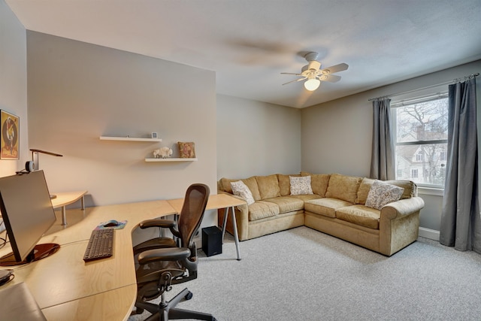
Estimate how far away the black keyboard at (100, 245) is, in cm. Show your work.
Edges: (97, 228), (97, 260)
Actual size ~ 19.9 cm
Size in the image = 260 - 228 = 32 px
Focal length ~ 200 px
Depth = focal length * actual size / size in the image = 200 * 19.9 / 32 = 124.4 cm
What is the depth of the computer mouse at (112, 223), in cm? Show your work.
Edges: (104, 225), (118, 222)
Actual size ~ 12.6 cm
Size in the image = sqrt((118 - 104)**2 + (225 - 222)**2) = 14 px
Depth = focal length * actual size / size in the image = 200 * 12.6 / 14 = 180.0 cm
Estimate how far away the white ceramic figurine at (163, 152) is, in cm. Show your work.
Edges: (152, 152), (172, 152)
Actual size ~ 25.4 cm
Size in the image = 172 - 152 = 20 px
Depth = focal length * actual size / size in the image = 200 * 25.4 / 20 = 254.0 cm
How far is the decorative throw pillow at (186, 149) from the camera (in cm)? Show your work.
Edges: (178, 149), (195, 149)
Actual size ~ 22.9 cm
Size in the image = 195 - 178 = 17 px
Depth = focal length * actual size / size in the image = 200 * 22.9 / 17 = 269.4 cm
